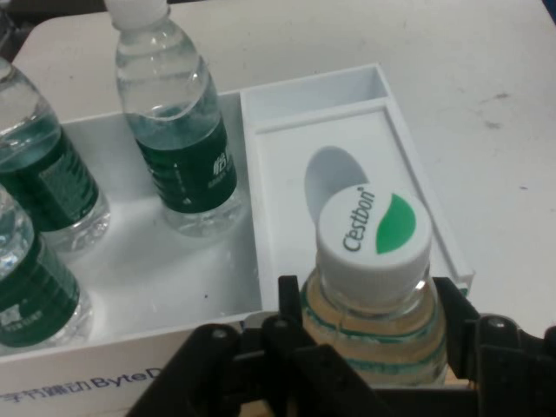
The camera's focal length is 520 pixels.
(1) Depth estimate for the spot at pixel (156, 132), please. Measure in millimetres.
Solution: 324 millimetres.
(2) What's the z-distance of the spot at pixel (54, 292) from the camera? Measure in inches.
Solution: 12.4 inches.
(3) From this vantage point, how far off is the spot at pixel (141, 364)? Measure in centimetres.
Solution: 28.9 centimetres.
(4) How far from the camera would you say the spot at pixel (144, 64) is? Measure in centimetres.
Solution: 30.0 centimetres.
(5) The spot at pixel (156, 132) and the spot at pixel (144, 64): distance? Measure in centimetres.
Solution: 4.2 centimetres.
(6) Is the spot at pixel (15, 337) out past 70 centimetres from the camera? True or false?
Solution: False.
